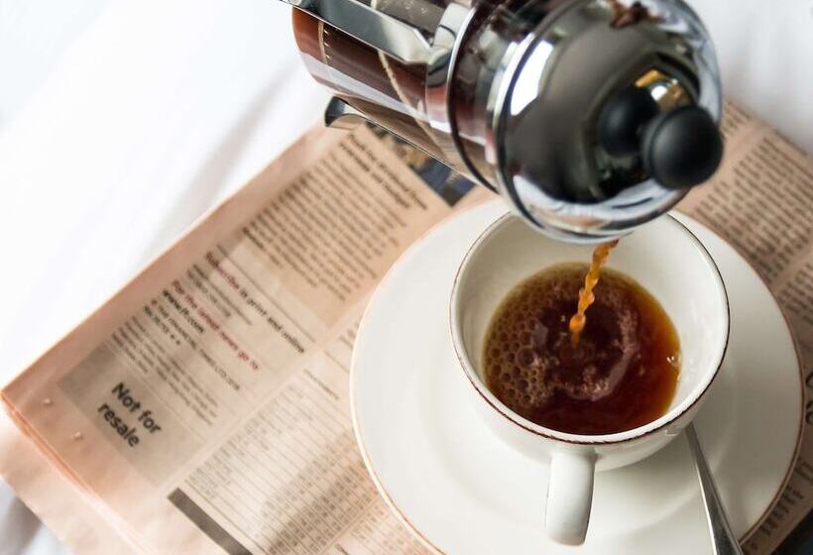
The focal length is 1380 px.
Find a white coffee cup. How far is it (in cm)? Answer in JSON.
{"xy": [646, 266], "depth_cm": 54.8}
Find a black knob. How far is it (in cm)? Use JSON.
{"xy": [681, 147], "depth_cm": 39.2}
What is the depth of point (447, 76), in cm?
44.6
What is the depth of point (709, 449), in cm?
53.3
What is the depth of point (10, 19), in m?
0.676
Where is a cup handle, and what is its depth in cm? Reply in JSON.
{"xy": [569, 496], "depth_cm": 47.7}
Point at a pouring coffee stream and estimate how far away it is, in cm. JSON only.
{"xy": [588, 289], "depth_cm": 53.1}
